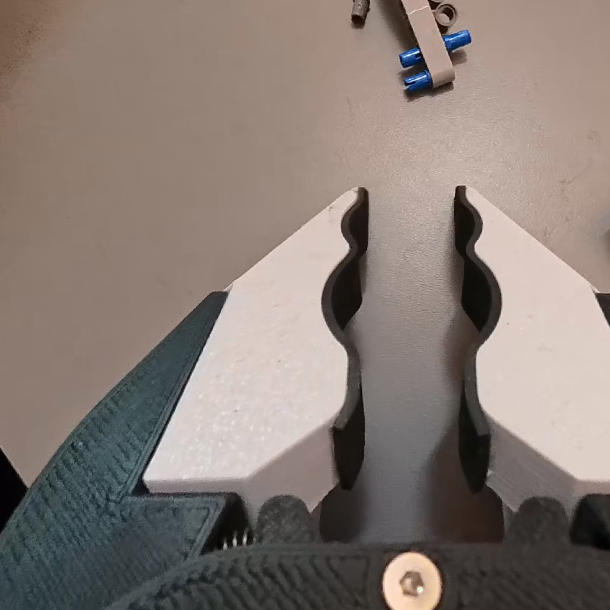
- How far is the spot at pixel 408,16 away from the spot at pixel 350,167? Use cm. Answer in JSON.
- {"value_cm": 5.1}
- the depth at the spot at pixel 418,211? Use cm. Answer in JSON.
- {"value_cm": 14.8}
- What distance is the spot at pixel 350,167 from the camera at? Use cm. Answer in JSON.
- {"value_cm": 15.5}
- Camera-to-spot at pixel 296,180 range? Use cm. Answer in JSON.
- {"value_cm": 15.8}
